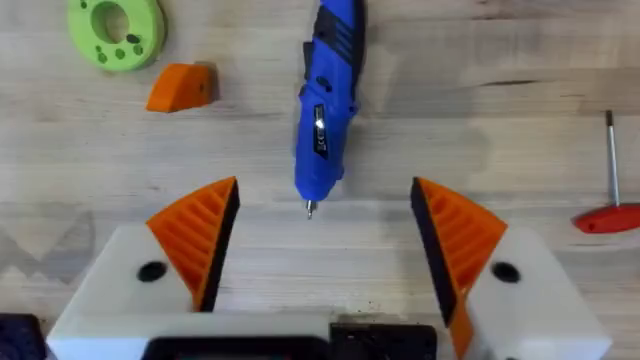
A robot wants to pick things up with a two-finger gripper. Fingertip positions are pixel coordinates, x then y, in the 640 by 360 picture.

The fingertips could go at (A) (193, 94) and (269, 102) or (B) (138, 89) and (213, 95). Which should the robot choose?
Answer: B

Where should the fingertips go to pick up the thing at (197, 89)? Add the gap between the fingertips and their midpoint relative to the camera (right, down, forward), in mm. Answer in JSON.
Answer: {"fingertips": [[151, 63], [203, 111]], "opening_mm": 59, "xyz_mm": [-128, -76, 320]}

